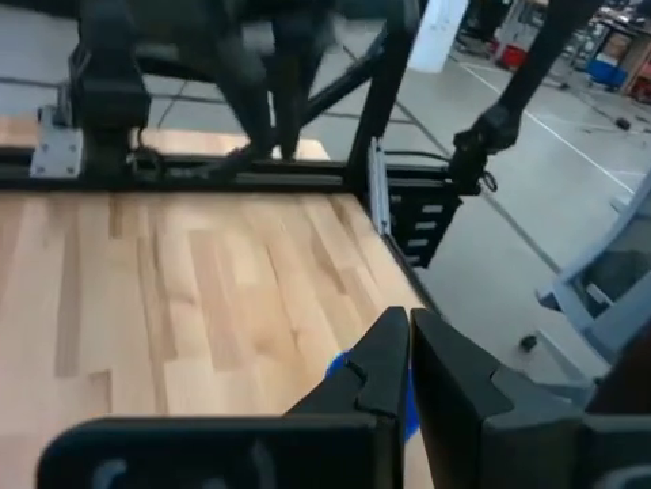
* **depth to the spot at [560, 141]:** 418.1 cm.
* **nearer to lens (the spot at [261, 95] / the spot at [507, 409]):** The spot at [507, 409].
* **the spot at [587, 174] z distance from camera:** 364.2 cm.
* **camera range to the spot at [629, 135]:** 493.8 cm.
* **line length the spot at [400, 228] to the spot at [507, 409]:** 82.8 cm.
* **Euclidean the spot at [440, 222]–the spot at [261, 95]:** 67.2 cm.
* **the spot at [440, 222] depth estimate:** 89.0 cm.
